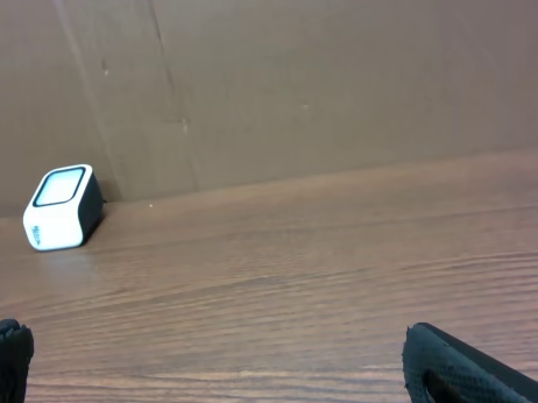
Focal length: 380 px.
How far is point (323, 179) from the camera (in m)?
0.594
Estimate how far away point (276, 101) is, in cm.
57.6
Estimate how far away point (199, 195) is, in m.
0.642
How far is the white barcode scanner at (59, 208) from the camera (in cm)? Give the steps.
Actual size ≈ 12.1 cm
Endpoints: (24, 215), (103, 200)
Size in the image = √((103 - 24)² + (215 - 200)²) = 80 px
Distance from the camera = focal length × actual size / size in the image = 380 × 12.1 / 80 = 57.5 cm
